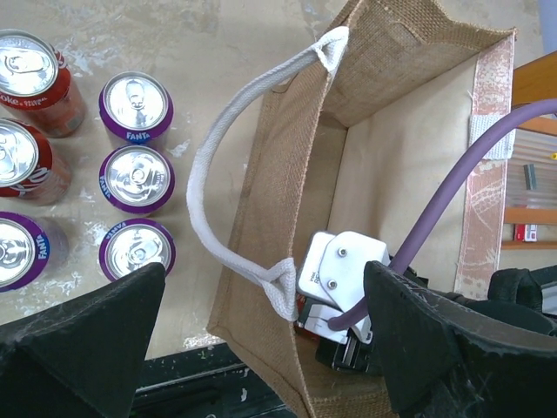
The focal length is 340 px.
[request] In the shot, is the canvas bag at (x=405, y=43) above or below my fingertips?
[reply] above
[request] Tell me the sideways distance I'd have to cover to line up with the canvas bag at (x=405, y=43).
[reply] right: 11.7 cm
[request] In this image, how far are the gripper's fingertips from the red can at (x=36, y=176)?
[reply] 23.6 cm
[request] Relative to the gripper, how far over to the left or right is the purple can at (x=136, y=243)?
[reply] left: 11.9 cm
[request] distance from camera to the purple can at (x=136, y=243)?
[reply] 29.3 cm
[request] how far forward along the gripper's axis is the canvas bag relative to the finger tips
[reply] 22.6 cm
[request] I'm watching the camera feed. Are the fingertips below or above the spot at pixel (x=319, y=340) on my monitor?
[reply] above
